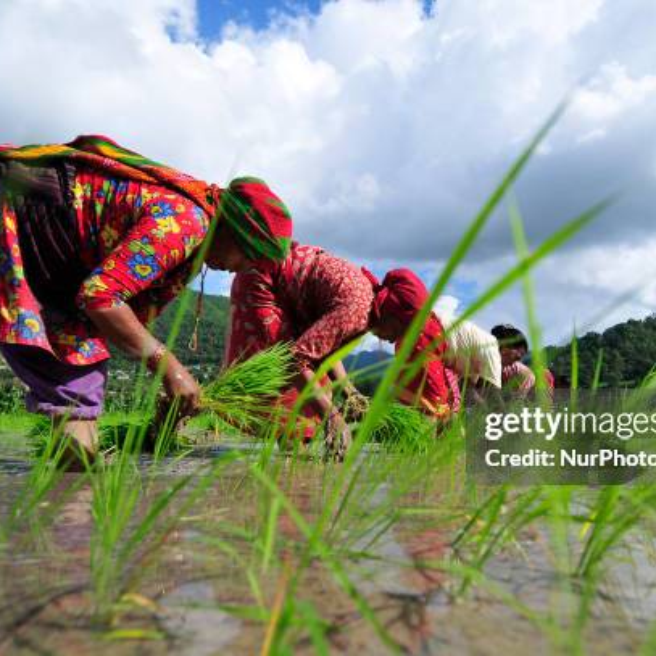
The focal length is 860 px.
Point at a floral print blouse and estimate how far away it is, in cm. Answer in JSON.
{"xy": [113, 257], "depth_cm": 175.0}
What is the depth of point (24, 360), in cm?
201.5
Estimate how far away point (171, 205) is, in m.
1.816
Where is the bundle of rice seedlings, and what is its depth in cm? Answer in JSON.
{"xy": [247, 392], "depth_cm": 223.2}
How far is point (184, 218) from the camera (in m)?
1.822
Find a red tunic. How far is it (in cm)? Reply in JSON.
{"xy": [298, 305], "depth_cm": 281.7}
